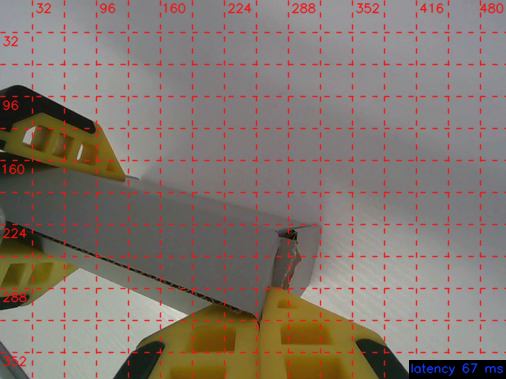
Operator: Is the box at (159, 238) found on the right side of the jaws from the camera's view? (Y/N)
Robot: N
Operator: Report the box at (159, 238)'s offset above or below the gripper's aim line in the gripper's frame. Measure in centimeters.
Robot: up 2.0 cm
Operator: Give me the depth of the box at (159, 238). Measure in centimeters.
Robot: 9.0 cm
